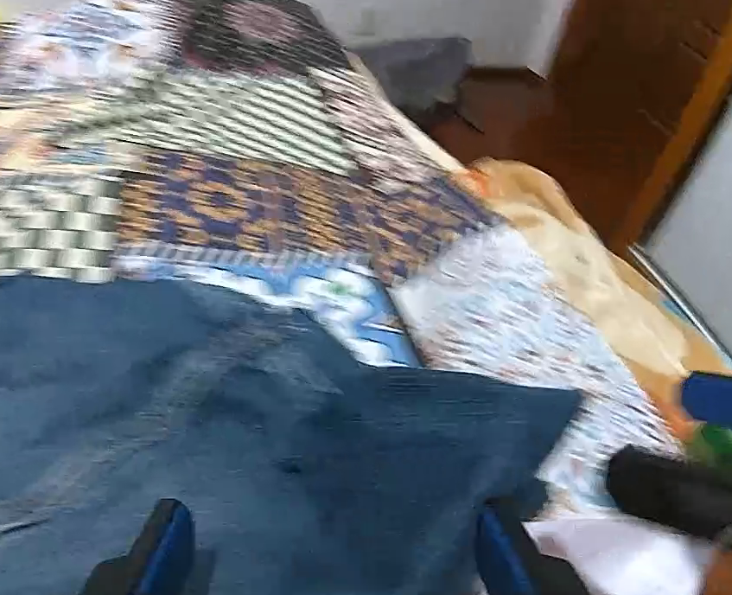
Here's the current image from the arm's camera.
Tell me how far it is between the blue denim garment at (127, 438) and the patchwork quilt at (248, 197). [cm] Roughly 25.0 cm
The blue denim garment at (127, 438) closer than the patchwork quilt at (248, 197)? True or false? True
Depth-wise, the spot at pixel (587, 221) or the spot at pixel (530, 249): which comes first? The spot at pixel (530, 249)
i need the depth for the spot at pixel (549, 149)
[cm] Roughly 172.9 cm
